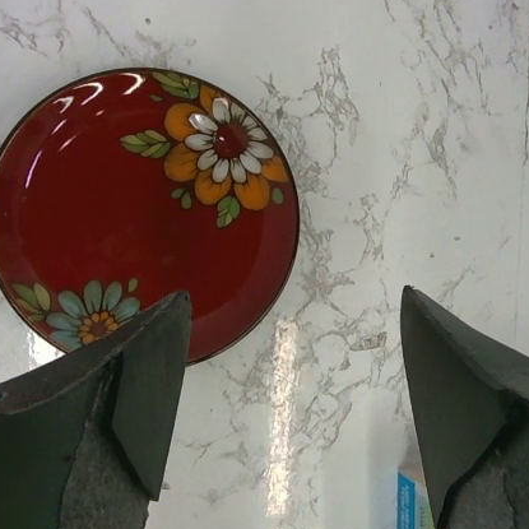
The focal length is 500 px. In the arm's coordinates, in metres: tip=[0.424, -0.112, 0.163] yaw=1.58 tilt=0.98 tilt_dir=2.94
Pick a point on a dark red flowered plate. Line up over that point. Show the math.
Dark red flowered plate: pixel (140, 188)
Spot straight below the gripper: (224, 290)
Error right in the image ≈ -0.045 m
Error up in the image ≈ 0.056 m
Image right, in the arm's axes = (cos(yaw), sin(yaw)) = (cos(1.58), sin(1.58)) = (-0.009, 1.000)
Image up, in the arm's axes = (-sin(yaw), cos(yaw)) = (-1.000, -0.009)
Move = error right × image right + error up × image up = -0.045 × (-0.009, 1.000) + 0.056 × (-1.000, -0.009) = (-0.056, -0.046) m
New position = tip + move = (0.424, -0.112) + (-0.056, -0.046) = (0.368, -0.158) m
Length of the move = √((-0.056)² + (-0.046)²) = 0.072 m
Lined up already (within 0.02 m)? 0.072 ≥ 0.02, so no
